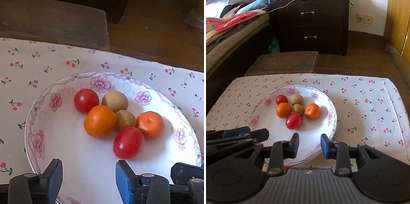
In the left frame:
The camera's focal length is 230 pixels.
**Question:** Edge to edge, how wide is the oval red tomato at (x=128, y=143)?
[A] 2.3 cm
[B] 5.6 cm
[C] 1.5 cm
[D] 3.6 cm
**Answer:** D

**Question:** The oval red tomato at (x=128, y=143) is how far from the camera?
[A] 8.3 cm
[B] 13.6 cm
[C] 22.3 cm
**Answer:** C

